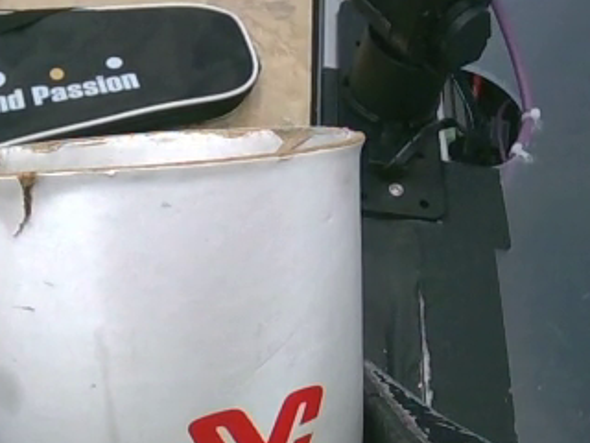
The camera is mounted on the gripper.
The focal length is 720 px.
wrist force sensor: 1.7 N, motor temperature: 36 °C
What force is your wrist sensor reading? The wrist force sensor reads 1.7 N.
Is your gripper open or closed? Can't tell from this view.
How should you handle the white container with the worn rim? Gently, avoiding the torn rim.
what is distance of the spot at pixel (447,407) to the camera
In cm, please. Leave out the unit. 40.6
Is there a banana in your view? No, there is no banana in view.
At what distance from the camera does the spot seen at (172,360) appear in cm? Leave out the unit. 8.6
